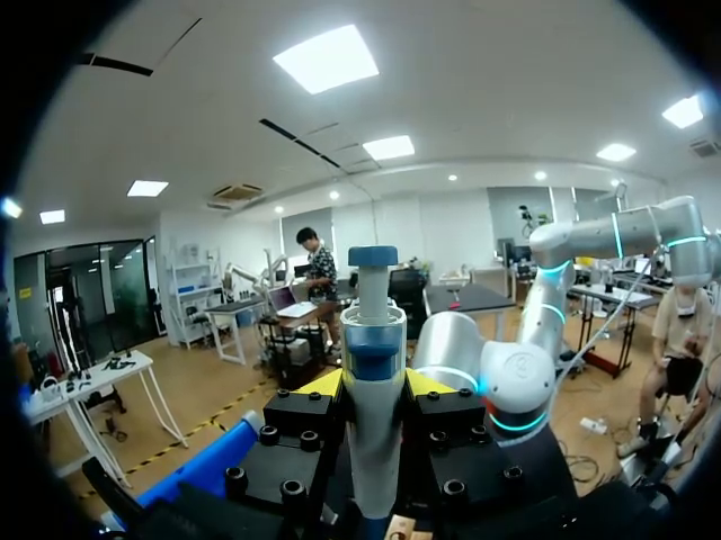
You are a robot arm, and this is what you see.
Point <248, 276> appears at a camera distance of 254 cm.
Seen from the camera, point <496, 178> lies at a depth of 392 cm.
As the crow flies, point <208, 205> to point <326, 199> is 250 cm.
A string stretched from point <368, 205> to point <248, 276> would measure 362 cm.
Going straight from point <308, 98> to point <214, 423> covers 290 cm.
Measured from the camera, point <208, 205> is 355 cm away.
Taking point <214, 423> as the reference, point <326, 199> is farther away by 351 cm.
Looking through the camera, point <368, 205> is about 541 cm away.
